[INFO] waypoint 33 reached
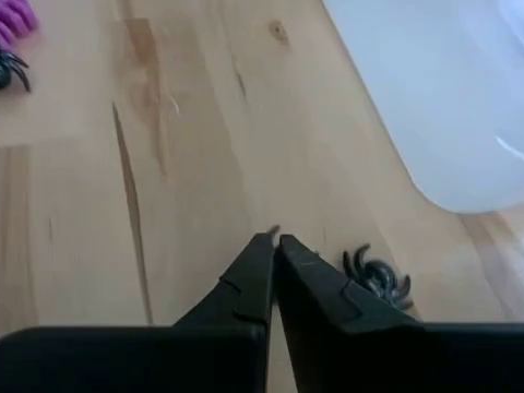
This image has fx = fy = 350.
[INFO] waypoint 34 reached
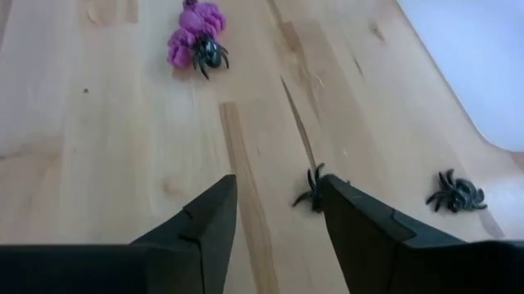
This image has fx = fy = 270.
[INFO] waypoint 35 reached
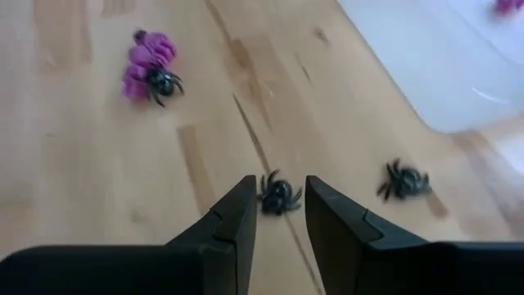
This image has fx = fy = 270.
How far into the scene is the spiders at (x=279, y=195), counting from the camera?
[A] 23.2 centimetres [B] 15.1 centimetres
B
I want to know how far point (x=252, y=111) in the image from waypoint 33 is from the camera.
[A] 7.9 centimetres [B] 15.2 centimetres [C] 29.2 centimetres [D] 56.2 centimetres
B
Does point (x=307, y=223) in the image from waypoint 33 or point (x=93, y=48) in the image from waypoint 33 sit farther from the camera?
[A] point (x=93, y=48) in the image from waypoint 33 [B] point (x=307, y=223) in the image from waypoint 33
A
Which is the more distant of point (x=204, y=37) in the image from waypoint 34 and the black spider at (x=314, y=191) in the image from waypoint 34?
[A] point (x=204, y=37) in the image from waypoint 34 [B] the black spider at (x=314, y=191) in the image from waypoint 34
A
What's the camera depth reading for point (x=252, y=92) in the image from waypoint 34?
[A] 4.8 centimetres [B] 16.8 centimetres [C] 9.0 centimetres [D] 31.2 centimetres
B
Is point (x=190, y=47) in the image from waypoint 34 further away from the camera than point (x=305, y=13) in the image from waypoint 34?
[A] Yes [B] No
B
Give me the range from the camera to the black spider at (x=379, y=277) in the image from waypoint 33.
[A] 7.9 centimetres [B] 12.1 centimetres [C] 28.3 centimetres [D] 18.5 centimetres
B
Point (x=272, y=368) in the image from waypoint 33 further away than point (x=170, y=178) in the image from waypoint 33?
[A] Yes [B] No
B
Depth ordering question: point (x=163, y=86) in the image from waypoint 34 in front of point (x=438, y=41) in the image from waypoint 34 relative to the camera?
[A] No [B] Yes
B
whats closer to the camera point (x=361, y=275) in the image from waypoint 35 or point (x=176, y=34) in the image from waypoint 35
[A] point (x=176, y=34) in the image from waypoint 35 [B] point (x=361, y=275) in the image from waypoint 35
B
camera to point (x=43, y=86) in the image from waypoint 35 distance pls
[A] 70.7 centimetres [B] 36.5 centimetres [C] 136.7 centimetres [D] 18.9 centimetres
D
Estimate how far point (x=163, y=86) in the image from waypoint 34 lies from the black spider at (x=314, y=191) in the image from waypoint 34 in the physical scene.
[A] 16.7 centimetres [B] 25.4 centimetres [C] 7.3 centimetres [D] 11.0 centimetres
D
